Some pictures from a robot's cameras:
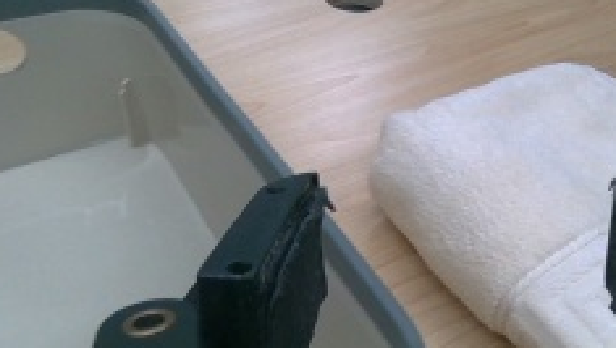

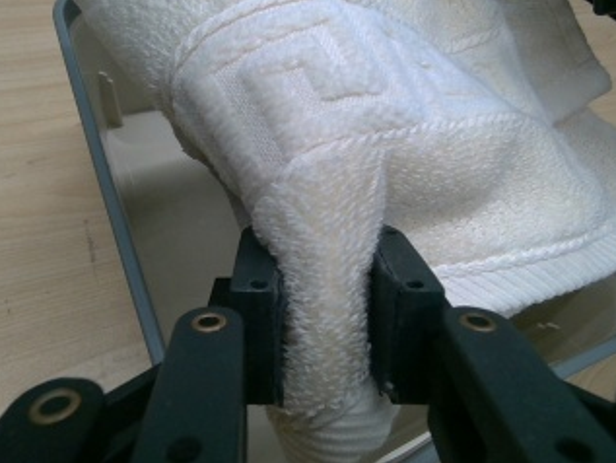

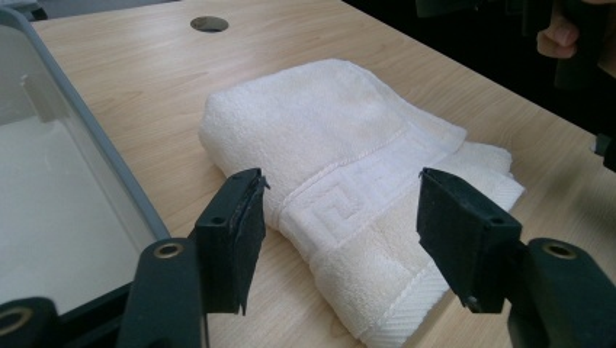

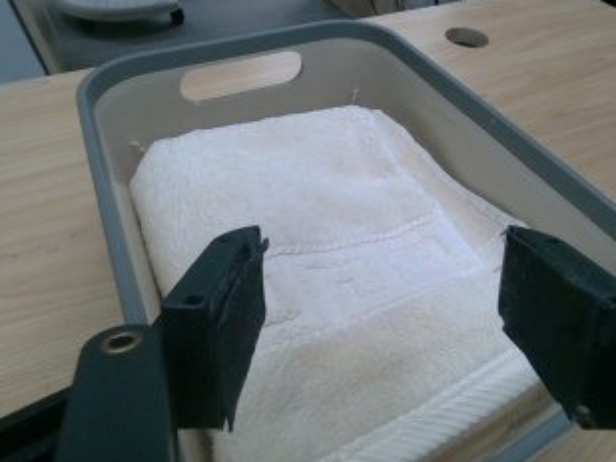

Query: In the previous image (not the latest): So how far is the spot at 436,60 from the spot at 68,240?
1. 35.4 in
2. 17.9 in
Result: 2
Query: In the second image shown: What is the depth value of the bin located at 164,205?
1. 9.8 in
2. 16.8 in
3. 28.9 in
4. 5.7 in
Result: 1
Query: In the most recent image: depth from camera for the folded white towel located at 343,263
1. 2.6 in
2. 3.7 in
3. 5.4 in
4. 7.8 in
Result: 4
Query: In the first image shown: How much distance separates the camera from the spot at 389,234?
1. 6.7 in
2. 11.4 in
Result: 2
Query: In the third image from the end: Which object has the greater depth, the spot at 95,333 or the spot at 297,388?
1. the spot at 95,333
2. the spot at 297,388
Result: 1
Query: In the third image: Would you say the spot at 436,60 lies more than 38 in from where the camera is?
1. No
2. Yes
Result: 1
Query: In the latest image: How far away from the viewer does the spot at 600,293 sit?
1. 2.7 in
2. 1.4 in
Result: 1
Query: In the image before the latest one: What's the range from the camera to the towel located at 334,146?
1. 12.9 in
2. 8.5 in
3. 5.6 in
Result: 2
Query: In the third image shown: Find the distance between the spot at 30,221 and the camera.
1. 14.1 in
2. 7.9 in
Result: 2
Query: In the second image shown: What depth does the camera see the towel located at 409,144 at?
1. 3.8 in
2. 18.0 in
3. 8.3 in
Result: 1
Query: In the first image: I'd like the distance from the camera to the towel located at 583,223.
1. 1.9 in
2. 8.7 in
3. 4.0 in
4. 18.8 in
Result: 2
